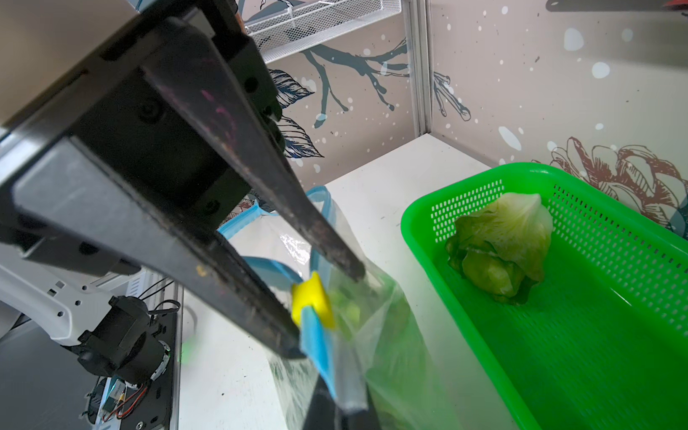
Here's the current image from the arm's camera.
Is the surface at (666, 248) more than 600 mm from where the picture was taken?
Nope.
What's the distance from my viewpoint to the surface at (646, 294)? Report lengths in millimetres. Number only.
363
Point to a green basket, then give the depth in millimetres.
(588, 189), 405 mm
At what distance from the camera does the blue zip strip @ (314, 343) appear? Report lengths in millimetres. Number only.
75
